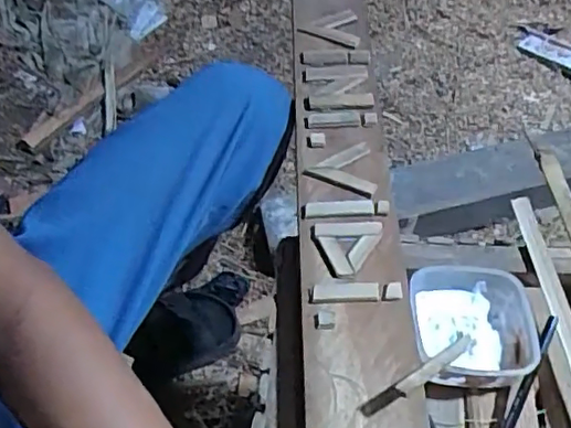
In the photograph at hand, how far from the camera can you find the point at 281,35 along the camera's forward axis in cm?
128.2

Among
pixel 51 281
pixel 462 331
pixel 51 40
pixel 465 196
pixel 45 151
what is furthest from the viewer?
pixel 51 40

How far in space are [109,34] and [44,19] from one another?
0.435 ft

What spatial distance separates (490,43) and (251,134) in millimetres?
850

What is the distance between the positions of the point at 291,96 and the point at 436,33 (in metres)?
0.787

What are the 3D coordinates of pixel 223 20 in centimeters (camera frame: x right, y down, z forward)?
(-12.8, -40.3, 131.1)

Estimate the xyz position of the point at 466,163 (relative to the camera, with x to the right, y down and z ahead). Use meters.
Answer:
(0.294, -0.081, 1.015)

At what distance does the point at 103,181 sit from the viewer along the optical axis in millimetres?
591

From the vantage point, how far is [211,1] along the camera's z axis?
133.0 cm

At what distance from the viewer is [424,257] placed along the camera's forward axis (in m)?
0.542

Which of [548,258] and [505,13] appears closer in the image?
[548,258]

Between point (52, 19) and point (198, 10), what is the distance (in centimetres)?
29.0

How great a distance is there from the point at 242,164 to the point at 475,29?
0.884 meters

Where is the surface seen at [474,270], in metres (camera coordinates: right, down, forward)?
(0.156, 0.047, 0.520)

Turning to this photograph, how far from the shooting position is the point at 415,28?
1.329 m

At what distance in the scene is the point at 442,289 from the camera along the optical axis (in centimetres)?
53.7

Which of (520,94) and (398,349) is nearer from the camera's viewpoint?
(398,349)

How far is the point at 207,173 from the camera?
0.615m

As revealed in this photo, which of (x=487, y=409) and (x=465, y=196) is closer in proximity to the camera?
(x=487, y=409)

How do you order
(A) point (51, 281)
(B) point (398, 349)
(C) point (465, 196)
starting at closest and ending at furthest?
(A) point (51, 281), (B) point (398, 349), (C) point (465, 196)

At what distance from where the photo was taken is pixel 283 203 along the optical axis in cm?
98.9

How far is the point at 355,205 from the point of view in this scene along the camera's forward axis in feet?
1.770

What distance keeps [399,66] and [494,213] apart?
16.73 inches
